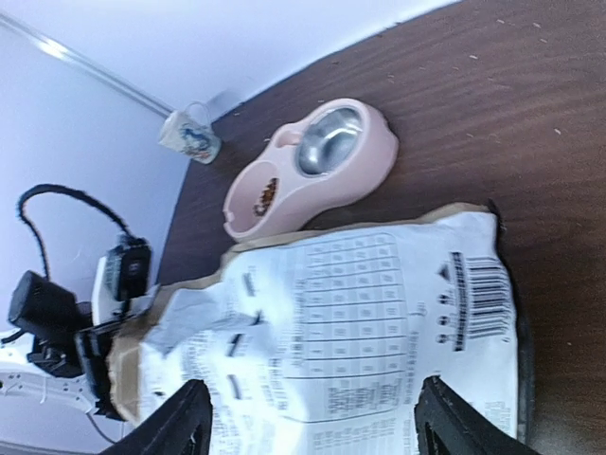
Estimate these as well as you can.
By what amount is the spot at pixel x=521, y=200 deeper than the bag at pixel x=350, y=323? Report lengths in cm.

9.8 cm

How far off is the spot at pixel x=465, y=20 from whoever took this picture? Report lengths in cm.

39.7 cm

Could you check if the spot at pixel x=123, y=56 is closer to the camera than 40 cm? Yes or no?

No

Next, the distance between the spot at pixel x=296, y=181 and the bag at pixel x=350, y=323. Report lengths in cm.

28.2 cm

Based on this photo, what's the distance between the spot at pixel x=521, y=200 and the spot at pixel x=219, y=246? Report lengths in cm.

50.9 cm

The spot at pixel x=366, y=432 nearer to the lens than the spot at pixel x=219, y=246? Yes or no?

Yes

